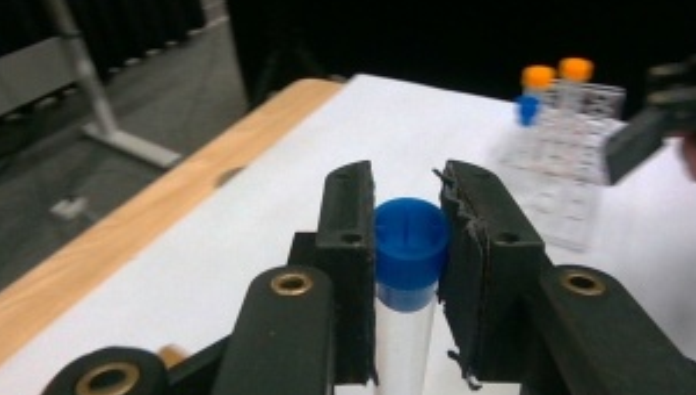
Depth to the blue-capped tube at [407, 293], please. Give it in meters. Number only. 0.095
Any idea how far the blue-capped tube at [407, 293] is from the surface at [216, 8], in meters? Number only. 2.923
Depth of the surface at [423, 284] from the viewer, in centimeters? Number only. 9.3
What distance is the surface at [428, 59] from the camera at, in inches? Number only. 48.0
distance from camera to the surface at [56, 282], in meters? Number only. 0.457
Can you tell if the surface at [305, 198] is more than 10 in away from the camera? Yes
